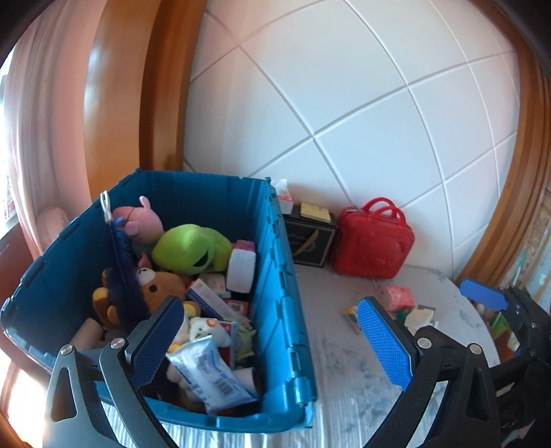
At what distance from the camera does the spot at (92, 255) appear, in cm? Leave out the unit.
30.9
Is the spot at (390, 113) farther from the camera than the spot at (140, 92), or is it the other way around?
spot at (390, 113)
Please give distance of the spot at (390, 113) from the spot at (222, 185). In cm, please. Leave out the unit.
61.9
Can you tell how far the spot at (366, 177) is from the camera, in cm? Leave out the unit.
70.1
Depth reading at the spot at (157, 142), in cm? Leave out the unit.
57.2
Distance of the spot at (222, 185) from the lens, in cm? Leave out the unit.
58.3
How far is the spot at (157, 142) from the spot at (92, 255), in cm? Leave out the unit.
43.2
